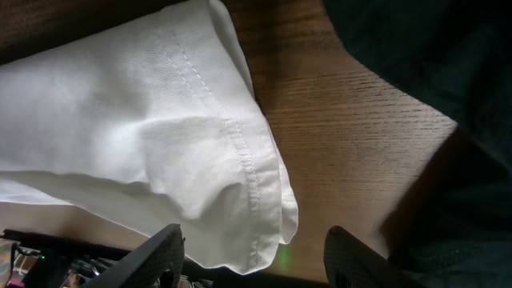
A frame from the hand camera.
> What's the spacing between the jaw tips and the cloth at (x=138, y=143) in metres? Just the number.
0.08
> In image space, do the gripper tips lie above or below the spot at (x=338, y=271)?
above
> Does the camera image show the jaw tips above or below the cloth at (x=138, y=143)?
below
